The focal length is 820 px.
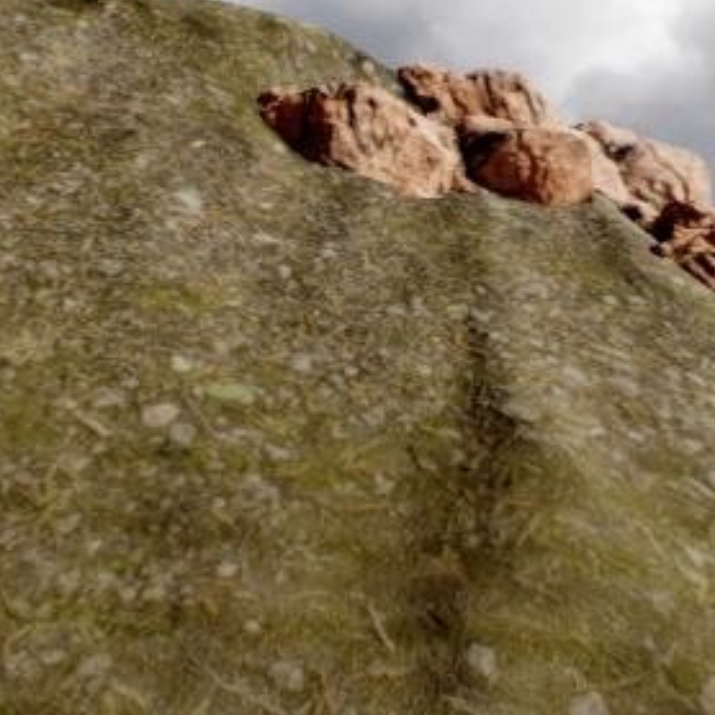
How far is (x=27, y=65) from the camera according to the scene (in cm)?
5569

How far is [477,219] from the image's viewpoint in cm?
4983

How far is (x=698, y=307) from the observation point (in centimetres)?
4313

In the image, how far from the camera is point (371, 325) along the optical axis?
123ft

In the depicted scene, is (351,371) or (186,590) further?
(351,371)

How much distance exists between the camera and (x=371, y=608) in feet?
76.8

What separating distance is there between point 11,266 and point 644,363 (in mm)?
28375

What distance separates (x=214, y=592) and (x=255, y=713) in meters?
3.99

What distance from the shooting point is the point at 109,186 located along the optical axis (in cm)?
4438

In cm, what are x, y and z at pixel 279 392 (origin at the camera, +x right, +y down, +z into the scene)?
(-290, 109, 3259)

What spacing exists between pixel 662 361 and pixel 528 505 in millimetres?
14902

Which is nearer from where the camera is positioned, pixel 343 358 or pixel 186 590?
pixel 186 590

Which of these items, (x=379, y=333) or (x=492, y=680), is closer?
(x=492, y=680)

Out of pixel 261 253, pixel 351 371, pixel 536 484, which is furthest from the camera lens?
pixel 261 253

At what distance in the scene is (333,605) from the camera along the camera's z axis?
76.9ft

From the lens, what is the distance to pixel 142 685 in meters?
21.3

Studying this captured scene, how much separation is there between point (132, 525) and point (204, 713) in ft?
22.9

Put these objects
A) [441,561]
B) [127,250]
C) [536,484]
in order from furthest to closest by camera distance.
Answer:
[127,250], [536,484], [441,561]

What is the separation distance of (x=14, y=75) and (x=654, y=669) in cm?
5124

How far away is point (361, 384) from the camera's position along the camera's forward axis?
3341 centimetres

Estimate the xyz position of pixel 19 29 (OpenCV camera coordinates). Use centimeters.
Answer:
(-2527, -2481, 6080)

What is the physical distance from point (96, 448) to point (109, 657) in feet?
27.7

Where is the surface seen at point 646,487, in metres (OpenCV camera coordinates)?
(9.98, 4.28, 28.56)
